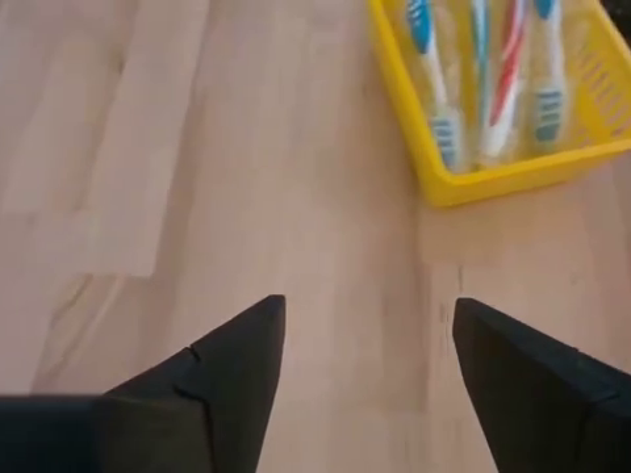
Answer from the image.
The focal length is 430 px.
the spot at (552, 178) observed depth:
22 centimetres
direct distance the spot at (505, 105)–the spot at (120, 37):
25 centimetres
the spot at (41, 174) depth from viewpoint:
25 centimetres
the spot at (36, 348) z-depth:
21 centimetres
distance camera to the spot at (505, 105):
21 centimetres
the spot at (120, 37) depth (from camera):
29 centimetres
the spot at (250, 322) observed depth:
9 centimetres
